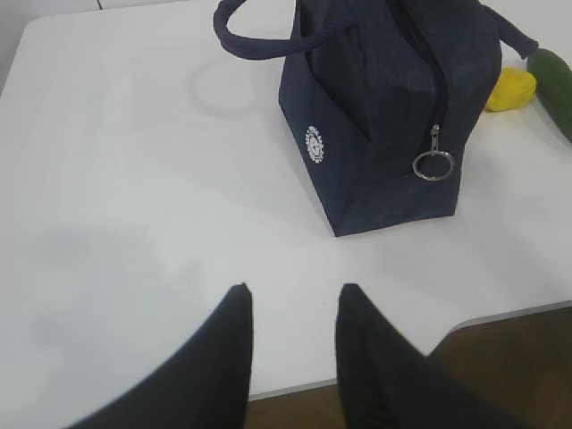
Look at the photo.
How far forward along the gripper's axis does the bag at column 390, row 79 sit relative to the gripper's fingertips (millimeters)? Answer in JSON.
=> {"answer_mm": 195}
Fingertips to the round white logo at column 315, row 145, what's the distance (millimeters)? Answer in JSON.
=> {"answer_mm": 284}
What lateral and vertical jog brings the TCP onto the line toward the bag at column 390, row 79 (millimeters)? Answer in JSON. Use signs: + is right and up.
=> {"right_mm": 64, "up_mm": 43}
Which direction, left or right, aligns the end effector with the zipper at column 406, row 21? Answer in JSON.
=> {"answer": "right"}
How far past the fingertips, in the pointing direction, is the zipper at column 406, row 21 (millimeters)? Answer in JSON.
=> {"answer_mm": 247}
